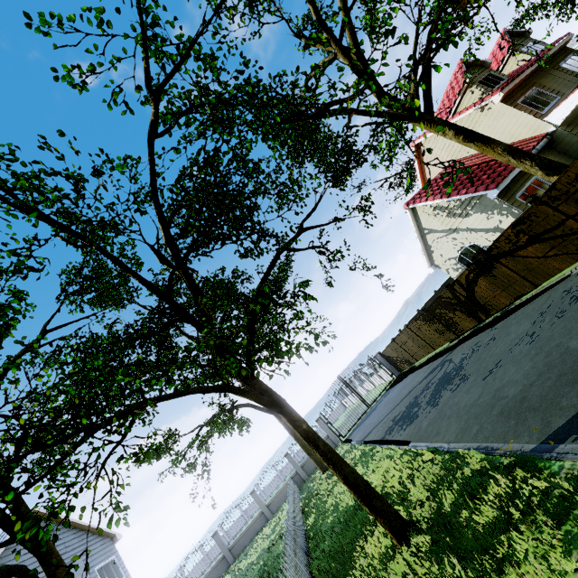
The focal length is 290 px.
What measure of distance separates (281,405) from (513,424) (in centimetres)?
450

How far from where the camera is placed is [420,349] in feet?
63.9

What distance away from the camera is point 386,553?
527 cm

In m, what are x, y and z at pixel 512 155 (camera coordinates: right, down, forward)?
(7.77, -4.63, 10.05)

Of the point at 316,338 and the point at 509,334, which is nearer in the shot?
the point at 316,338

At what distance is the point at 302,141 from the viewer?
1376cm

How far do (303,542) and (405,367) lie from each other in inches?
640

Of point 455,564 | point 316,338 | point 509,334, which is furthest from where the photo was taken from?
point 509,334

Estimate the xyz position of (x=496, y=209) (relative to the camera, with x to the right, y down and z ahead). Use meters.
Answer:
(9.58, -3.69, 13.36)

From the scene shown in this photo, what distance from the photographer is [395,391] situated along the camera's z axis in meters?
19.6

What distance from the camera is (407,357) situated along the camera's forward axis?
2153 centimetres

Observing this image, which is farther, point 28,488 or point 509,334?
point 509,334

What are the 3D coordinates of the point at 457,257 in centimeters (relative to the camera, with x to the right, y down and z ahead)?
(973, -180, 1670)

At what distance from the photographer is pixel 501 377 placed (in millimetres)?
7484

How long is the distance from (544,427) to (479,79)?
1861 cm

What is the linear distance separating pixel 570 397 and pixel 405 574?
389 cm

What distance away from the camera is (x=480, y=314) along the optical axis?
13.6 m

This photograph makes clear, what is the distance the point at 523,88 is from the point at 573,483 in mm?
19785

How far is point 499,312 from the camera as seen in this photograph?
40.6 ft

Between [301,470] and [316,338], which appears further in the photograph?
[301,470]

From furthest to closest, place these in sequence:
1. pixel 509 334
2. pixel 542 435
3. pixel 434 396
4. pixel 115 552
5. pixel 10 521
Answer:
pixel 115 552 → pixel 434 396 → pixel 509 334 → pixel 10 521 → pixel 542 435

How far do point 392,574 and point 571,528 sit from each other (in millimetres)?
2803

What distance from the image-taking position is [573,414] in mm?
4406
